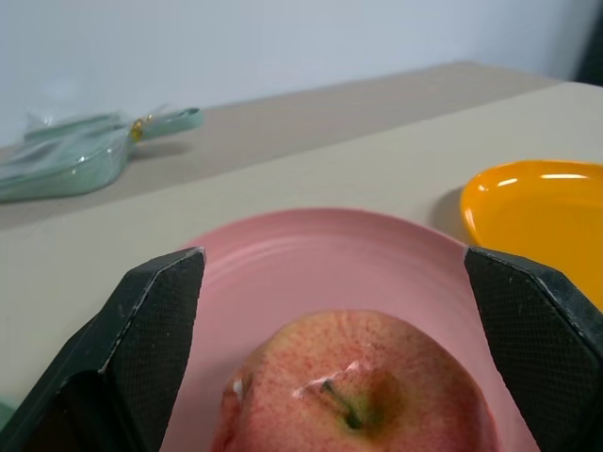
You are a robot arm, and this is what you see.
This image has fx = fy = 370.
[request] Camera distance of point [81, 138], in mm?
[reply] 376 millimetres.
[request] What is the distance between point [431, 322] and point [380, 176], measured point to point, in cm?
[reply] 17.0 centimetres.
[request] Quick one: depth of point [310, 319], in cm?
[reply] 10.6 centimetres.
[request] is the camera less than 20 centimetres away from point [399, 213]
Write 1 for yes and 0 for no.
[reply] 0
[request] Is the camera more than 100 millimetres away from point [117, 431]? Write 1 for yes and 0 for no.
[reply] 0
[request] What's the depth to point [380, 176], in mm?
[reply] 328 millimetres.
